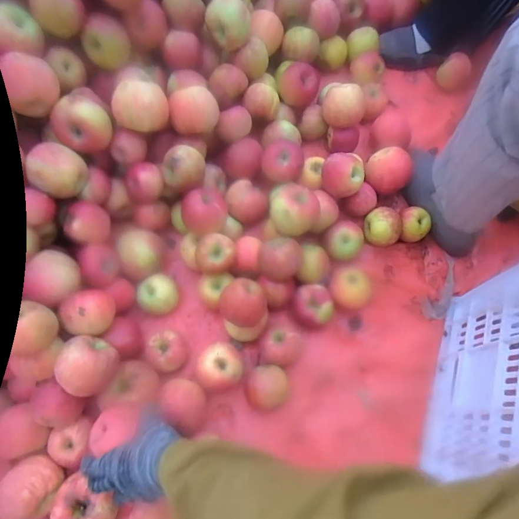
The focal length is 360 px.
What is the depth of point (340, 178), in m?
0.640
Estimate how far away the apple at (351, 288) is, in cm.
65.1
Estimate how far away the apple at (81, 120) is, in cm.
56.2
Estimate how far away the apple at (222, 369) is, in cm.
60.2
